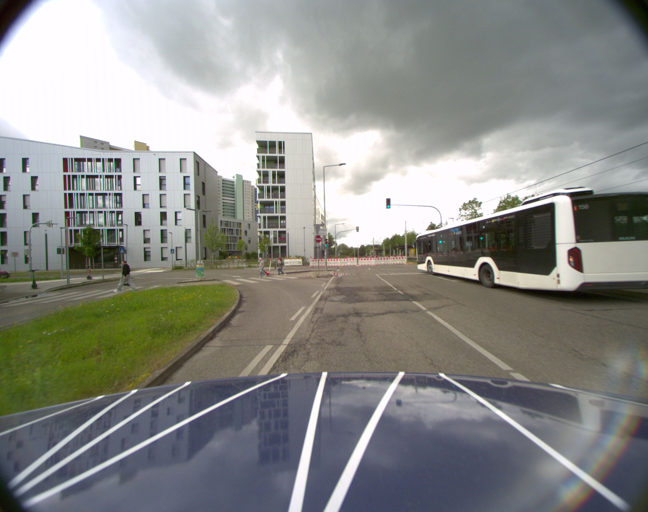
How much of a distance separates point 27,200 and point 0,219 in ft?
15.7

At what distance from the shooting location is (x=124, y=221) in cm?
3568

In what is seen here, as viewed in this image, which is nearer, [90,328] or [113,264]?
[90,328]

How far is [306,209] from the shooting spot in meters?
43.2

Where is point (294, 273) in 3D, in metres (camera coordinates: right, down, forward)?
(-2.93, 1.40, 21.40)

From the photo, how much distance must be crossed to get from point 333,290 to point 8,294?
1953cm

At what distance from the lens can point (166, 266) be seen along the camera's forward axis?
36037 mm

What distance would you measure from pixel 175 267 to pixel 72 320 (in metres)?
28.2

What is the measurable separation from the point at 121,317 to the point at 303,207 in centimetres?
3882

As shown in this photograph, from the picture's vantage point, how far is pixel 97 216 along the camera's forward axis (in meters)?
35.6

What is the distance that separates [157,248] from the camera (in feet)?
118

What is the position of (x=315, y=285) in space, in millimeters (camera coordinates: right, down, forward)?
(-521, 1505, 12698)

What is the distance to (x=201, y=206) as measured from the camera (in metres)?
38.2

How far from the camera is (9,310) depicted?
362 inches

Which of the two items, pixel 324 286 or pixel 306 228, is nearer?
pixel 324 286

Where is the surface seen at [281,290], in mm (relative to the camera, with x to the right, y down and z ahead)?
(-2232, 1622, 11550)

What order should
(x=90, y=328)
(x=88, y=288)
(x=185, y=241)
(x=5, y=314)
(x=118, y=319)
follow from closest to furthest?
(x=90, y=328) → (x=118, y=319) → (x=5, y=314) → (x=88, y=288) → (x=185, y=241)

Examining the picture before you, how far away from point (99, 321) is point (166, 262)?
1428 inches

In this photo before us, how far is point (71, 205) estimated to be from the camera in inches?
1428

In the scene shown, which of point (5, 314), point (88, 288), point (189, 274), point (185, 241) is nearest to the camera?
point (5, 314)

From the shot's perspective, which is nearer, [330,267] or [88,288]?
[88,288]

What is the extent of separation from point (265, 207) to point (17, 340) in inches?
1663

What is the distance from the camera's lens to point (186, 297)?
7.91 meters
